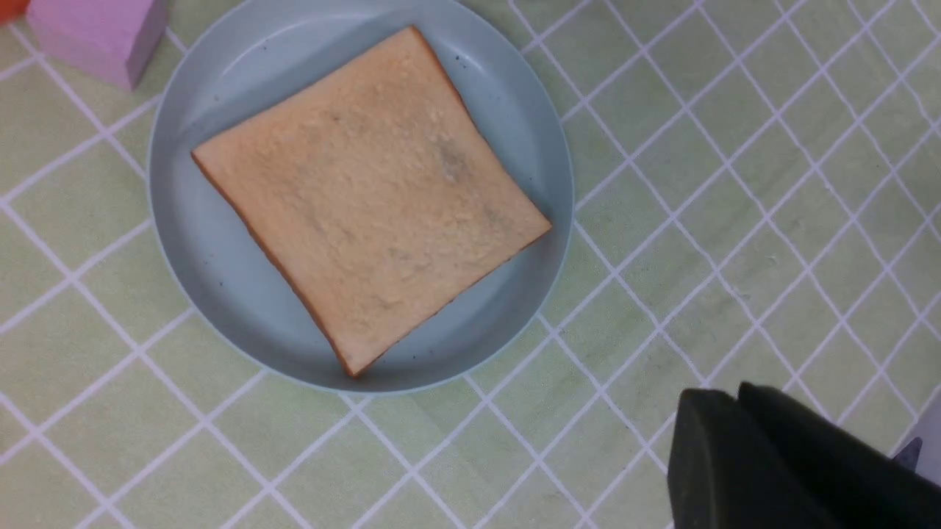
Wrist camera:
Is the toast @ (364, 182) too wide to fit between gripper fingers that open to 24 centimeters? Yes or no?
No
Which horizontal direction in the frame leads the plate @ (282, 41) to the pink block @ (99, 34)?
Left
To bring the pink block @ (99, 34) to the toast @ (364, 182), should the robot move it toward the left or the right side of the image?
Right
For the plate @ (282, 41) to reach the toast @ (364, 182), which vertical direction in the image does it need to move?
Down
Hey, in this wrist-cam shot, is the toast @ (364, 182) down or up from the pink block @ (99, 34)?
Down
